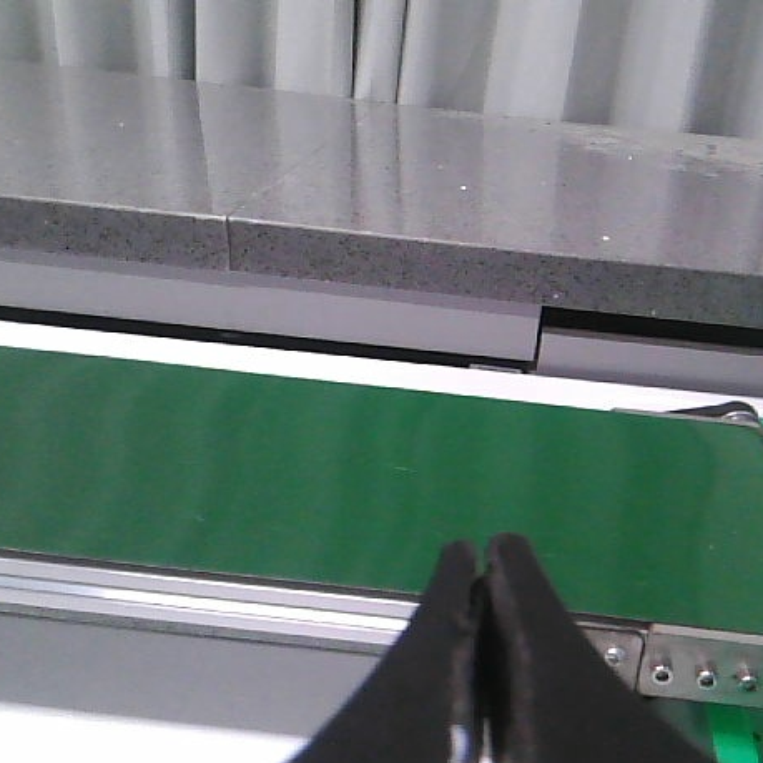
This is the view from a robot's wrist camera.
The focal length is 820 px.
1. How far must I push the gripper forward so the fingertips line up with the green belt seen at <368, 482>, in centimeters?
20.4 centimeters.
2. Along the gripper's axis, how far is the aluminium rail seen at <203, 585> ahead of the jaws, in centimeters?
14.0 centimeters.
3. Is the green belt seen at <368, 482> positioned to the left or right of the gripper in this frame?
Left.
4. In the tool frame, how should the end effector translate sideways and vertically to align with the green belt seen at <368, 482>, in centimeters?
Left 5.0 centimeters, down 8.8 centimeters.
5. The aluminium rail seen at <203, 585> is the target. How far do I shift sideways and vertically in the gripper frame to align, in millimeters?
Left 98 millimeters, down 94 millimeters.
